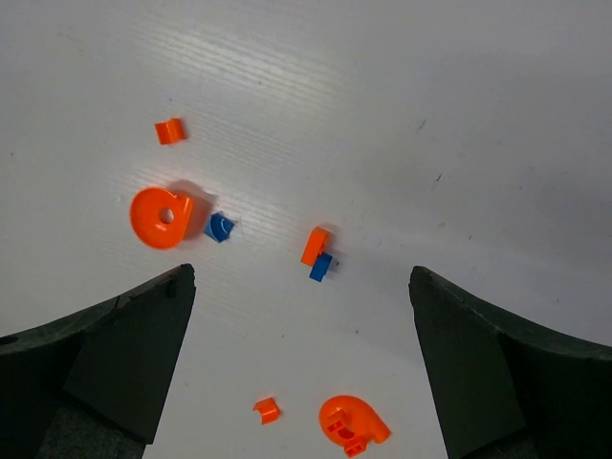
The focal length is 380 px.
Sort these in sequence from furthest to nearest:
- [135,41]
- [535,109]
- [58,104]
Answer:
[58,104], [135,41], [535,109]

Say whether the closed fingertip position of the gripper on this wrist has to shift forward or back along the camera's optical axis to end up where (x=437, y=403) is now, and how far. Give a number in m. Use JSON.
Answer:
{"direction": "back", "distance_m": 0.034}

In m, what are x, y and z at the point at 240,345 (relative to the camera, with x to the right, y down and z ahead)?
(-0.059, 0.096, 0.304)

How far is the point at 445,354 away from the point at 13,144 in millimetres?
369

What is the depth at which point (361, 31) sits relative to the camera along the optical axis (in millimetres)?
232

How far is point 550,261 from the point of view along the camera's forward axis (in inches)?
9.34

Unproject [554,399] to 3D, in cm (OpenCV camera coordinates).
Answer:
(3.8, 2.7, 5.8)

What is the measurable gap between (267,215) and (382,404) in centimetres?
16.9

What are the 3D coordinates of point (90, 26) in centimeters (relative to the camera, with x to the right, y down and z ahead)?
(-16.3, -14.7, 27.1)

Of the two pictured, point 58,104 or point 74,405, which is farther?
point 58,104

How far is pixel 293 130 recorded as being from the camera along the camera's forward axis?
10.05 inches

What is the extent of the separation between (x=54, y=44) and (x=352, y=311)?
0.989 feet

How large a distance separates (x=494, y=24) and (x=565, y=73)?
4.9cm

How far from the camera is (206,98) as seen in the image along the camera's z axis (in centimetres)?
26.4

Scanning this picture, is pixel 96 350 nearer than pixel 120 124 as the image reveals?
Yes

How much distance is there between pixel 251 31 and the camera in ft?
0.809

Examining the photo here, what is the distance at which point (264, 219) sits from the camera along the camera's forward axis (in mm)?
275

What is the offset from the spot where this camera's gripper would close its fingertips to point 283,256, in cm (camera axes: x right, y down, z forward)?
(-1.7, 0.3, 12.9)

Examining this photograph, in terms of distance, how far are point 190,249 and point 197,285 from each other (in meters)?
0.030

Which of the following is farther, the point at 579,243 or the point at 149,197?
the point at 149,197

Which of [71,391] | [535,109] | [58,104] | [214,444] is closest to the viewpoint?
[71,391]

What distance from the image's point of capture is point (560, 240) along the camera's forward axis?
0.233m

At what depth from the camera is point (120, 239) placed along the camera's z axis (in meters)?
0.308

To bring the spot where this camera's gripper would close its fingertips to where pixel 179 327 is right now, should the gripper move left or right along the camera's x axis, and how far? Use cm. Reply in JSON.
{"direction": "left", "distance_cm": 4.2}

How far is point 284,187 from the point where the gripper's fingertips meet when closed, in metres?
0.127

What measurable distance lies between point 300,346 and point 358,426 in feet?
0.245

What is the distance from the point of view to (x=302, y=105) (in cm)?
25.0
